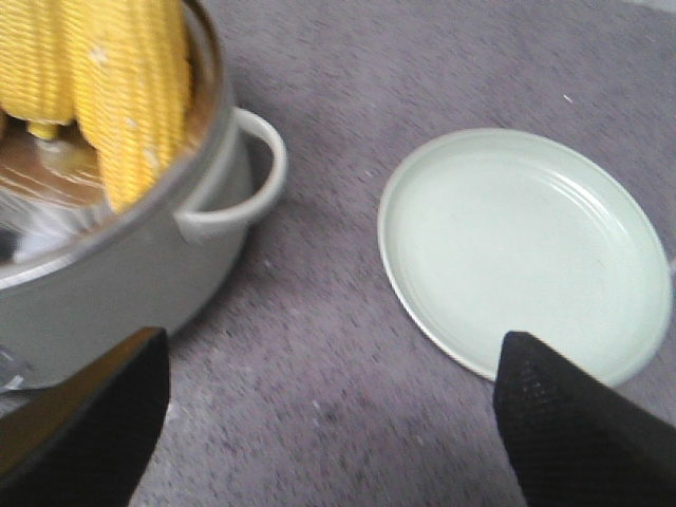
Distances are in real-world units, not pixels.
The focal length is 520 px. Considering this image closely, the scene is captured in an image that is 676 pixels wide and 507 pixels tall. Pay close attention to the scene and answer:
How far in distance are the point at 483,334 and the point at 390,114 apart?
205 mm

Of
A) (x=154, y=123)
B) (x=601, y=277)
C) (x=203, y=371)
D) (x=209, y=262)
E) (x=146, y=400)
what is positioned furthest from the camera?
(x=601, y=277)

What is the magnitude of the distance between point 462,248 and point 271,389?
0.540ft

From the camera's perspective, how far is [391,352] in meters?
0.34

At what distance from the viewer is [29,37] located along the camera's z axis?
0.957ft

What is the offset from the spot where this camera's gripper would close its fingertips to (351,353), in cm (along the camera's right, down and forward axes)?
(0.9, 4.5, 22.1)

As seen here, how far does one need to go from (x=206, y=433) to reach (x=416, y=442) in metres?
0.12

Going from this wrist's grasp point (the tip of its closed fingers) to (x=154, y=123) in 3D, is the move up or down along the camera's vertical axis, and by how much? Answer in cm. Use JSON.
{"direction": "up", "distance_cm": 8.7}

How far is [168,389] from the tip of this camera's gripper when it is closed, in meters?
0.04

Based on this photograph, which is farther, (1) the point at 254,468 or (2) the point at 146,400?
(1) the point at 254,468

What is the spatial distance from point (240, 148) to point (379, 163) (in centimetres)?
16.8

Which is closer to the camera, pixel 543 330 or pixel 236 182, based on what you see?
pixel 236 182

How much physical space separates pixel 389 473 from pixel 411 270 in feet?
0.42

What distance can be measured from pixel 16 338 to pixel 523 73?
447mm

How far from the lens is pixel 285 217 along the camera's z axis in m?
0.39

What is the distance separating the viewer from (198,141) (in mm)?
250

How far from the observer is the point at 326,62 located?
0.47 meters

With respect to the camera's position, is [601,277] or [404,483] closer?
[404,483]

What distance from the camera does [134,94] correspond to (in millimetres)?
254

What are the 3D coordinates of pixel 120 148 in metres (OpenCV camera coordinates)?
(-0.110, -0.046, 0.269)

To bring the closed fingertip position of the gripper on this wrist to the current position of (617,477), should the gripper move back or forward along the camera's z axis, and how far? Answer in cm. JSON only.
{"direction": "back", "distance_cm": 4.5}

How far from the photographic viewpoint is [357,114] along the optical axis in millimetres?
447

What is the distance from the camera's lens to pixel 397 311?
0.36m

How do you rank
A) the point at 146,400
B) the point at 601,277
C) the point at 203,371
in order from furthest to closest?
the point at 601,277, the point at 203,371, the point at 146,400

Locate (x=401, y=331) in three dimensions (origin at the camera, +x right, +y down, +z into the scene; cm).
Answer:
(4.3, 6.2, 35.0)

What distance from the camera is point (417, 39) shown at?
50.0cm

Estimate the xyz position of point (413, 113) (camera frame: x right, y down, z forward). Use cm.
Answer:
(6.5, -10.7, 45.1)
